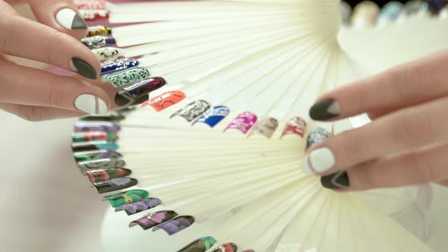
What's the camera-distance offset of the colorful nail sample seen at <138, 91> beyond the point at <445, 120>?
~4.6 centimetres
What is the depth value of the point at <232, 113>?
~29.0 centimetres
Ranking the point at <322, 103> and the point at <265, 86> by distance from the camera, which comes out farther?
The point at <265, 86>
